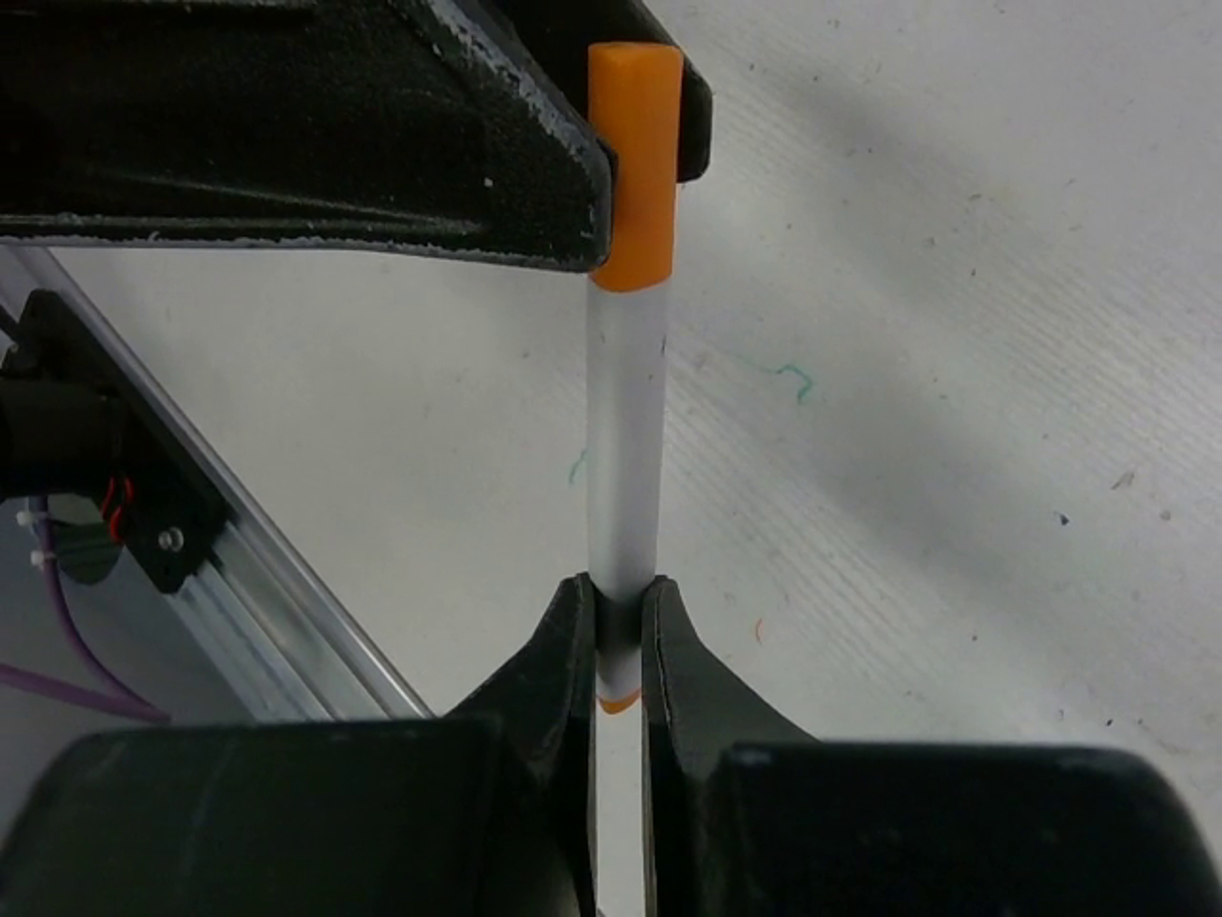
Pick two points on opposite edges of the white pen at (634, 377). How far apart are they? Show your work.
Real size ~ 1.2 cm
Edges: (587, 377), (666, 378)
Apparent size = sqrt((666 - 587)**2 + (378 - 377)**2) = 79 px
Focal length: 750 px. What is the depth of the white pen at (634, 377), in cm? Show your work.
Distance from the camera = focal length * real size / apparent size = 750 * 1.2 / 79 = 11.4 cm
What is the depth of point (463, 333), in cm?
33.1
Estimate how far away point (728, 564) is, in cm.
28.8
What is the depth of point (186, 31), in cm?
7.6
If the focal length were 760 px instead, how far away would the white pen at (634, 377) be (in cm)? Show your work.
Distance from the camera = focal length * real size / apparent size = 760 * 1.2 / 79 = 11.5 cm
